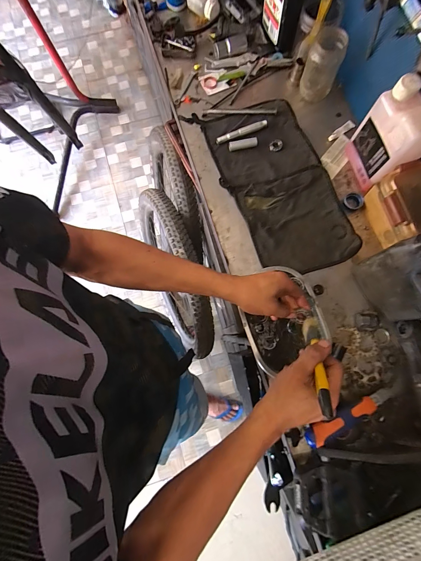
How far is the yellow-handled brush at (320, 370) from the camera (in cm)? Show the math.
Edge pixels: (310, 316), (327, 419)
True span parallel to the image plane ≈ 14.8 cm
Span in pixels = sqrt((327 - 310)^2 + (419 - 316)^2) = 104 px
Focal length ≈ 260 px
Depth = focal length * true span / span in pixels = 260 * 14.8 / 104 = 37.0 cm
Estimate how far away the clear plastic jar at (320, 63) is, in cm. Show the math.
Edge pixels: (338, 27), (306, 101)
True span parallel to the image plane ≈ 18.8 cm
Span in pixels = sqrt((338 - 306)^2 + (101 - 27)^2) = 81 px
Depth = focal length * true span / span in pixels = 260 * 18.8 / 81 = 60.3 cm
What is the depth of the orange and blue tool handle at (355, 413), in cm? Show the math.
Edge pixels: (305, 440), (397, 393)
True span parallel to the image plane ≈ 19.1 cm
Span in pixels = sqrt((397 - 305)^2 + (440 - 393)^2) = 103 px
Depth = focal length * true span / span in pixels = 260 * 19.1 / 103 = 48.2 cm
